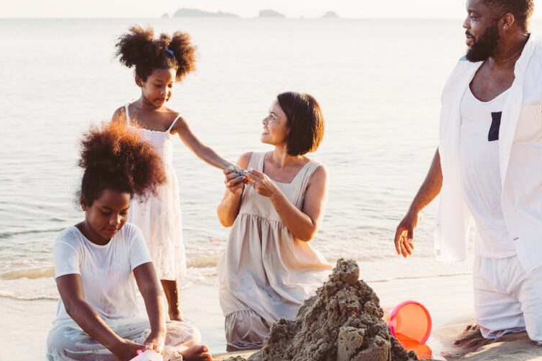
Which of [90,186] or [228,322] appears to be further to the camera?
[228,322]

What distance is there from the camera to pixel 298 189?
501 centimetres

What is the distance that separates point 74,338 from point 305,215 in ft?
5.24

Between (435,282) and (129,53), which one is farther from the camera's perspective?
(435,282)

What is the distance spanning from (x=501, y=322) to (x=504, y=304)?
0.10 meters

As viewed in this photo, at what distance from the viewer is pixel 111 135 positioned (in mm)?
4244

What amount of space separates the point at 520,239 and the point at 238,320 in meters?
1.75

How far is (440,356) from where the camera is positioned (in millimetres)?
4227

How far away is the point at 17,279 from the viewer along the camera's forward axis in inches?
285

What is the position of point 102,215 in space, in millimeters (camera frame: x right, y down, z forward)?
(-879, 181, 4106)

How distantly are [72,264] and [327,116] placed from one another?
16534 mm

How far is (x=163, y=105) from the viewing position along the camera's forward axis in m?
5.63

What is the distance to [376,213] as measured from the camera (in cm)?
993

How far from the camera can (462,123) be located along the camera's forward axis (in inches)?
178

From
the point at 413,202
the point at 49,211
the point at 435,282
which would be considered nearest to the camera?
the point at 413,202

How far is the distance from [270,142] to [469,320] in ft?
5.80

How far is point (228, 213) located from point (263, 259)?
1.25 ft

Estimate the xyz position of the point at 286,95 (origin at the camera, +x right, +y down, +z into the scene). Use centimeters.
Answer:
(10, -53, 496)

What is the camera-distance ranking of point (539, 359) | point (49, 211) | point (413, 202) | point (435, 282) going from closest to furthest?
point (539, 359), point (413, 202), point (435, 282), point (49, 211)

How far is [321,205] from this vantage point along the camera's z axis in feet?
16.3

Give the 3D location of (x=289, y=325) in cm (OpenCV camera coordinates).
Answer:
(10, 74, 399)

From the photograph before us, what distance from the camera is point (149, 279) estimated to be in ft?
13.7

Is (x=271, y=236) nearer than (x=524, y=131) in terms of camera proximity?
No
